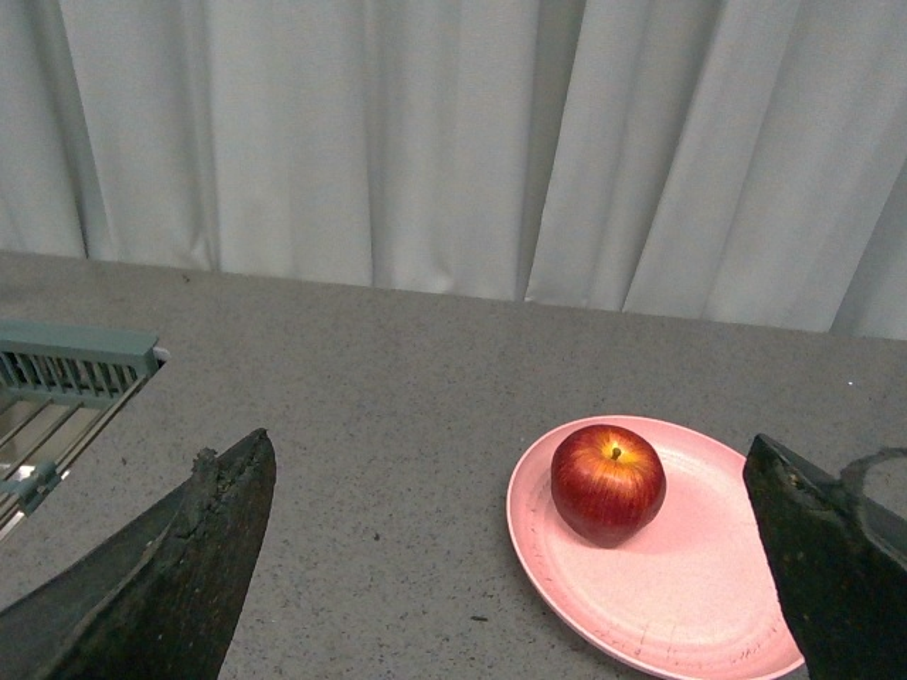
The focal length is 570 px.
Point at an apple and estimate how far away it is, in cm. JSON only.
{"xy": [610, 485], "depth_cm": 37.8}
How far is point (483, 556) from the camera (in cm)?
40.7
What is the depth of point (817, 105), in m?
0.573
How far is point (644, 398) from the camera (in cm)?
58.0
